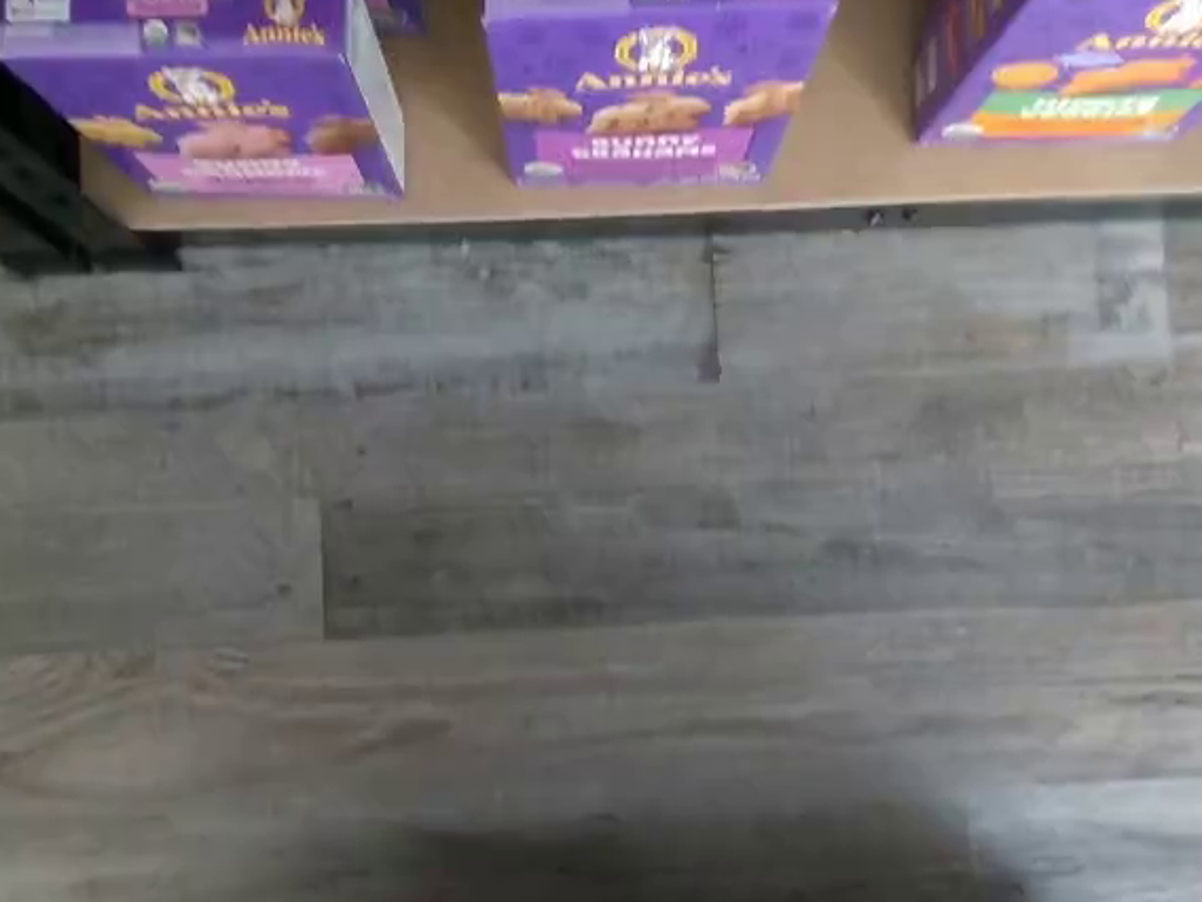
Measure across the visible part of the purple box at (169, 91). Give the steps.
Actual size ≈ 16.0 cm
Edge pixels: (37, 91), (392, 91)
Apparent size = 392 - 37 = 355 px
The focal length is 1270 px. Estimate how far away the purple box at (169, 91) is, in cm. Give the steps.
Depth = focal length · actual size / apparent size = 1270 · 16.0 / 355 = 57.2 cm
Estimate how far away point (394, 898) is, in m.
0.739
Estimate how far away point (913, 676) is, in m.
0.736
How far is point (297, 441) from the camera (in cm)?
76.1
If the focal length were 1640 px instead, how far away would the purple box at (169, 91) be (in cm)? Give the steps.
Depth = focal length · actual size / apparent size = 1640 · 16.0 / 355 = 73.9 cm
